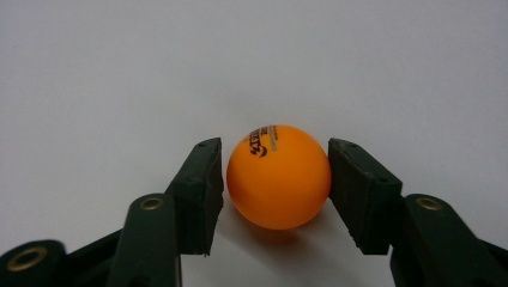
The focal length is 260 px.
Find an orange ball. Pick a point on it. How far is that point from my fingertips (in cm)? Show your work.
Where the fingertips would meet: at (274, 158), depth ≈ 11.2 cm
Orange ball: at (278, 176), depth ≈ 7.8 cm
Forward = object depth - fingertip depth = 7.8 - 11.2 = -3.4 cm
Right of the fingertips ≈ -0.1 cm
Down from the fingertips ≈ 0.3 cm
Total distance = √(forward² + right² + down²) = √((-3.4)² + (-0.1)² + 0.3²) = 3.4 cm
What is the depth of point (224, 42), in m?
0.159
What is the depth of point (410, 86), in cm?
14.8
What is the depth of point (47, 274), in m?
0.049
